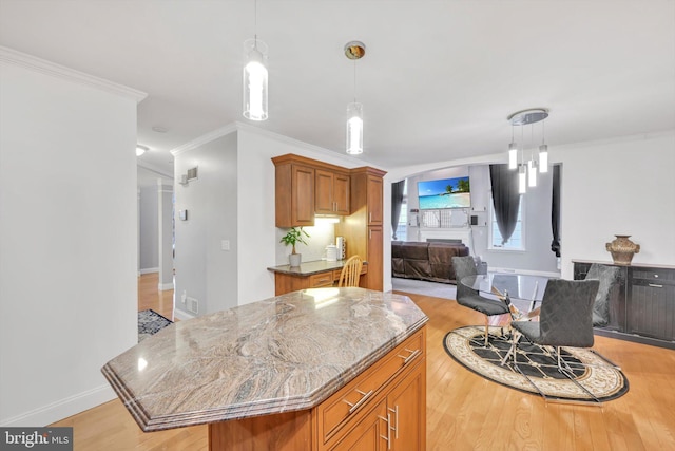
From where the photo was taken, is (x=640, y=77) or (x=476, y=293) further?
(x=476, y=293)

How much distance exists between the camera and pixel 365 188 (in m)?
4.21

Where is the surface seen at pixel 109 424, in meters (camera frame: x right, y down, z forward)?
(-1.69, 1.47, 1.99)

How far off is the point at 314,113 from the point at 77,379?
3.11 meters

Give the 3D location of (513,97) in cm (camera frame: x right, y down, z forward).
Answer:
(164, -119, 253)

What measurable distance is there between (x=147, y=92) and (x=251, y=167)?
1191mm

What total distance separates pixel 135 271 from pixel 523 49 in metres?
3.54

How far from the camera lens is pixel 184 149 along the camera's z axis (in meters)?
4.07

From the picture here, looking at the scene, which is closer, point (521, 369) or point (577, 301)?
point (577, 301)

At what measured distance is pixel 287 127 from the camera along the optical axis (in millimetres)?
3309

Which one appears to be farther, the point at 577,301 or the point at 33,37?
the point at 577,301

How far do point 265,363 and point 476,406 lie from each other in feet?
6.71

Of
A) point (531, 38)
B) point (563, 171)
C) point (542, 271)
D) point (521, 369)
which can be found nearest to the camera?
point (531, 38)

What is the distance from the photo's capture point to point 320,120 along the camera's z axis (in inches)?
122

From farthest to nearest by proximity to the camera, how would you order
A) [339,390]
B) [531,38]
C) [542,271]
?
[542,271]
[531,38]
[339,390]

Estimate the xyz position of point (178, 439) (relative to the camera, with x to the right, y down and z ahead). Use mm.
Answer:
(-1078, 1453, 1832)

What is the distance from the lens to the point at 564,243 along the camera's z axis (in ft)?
13.4

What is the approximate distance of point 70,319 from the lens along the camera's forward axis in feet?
6.91

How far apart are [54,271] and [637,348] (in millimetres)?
5875

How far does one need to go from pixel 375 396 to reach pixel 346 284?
7.85ft

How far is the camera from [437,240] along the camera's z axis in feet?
28.7

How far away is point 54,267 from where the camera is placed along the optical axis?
2.05m

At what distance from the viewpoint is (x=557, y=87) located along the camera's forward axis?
232cm
